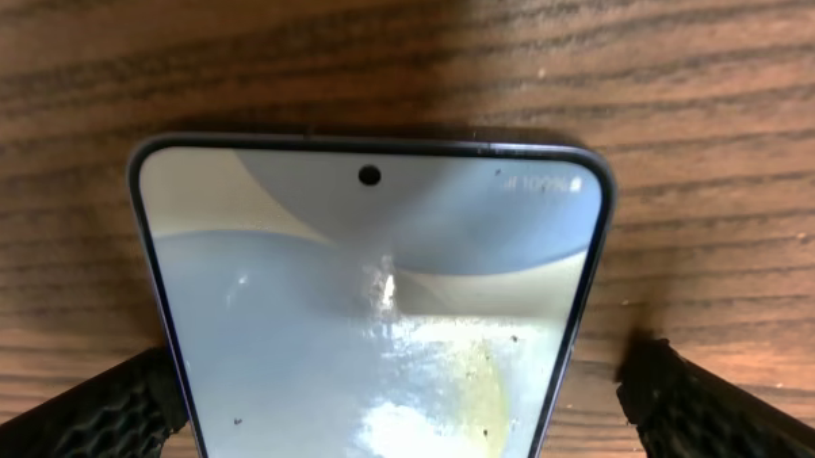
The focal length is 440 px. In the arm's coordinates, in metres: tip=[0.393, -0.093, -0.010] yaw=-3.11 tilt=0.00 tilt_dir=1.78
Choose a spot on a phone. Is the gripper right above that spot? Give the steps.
Phone: at (372, 266)
Where the gripper would land: (386, 371)
Offset right in the image ~ -0.003 m
Offset up in the image ~ 0.029 m
Image right, in the arm's axes = (cos(yaw), sin(yaw)) = (cos(-3.11), sin(-3.11)) = (-1.000, -0.032)
Image up, in the arm's axes = (-sin(yaw), cos(yaw)) = (0.032, -1.000)
Move = offset right * image right + offset up * image up = -0.003 * (-1.000, -0.032) + 0.029 * (0.032, -1.000) = (0.004, -0.029) m
Goal = tip + move = (0.393, -0.093) + (0.004, -0.029) = (0.397, -0.122) m
Length of the move = sqrt(0.004**2 + (-0.029)**2) = 0.029 m
Lined up (within 0.02 m)? 0.029 >= 0.02, so no
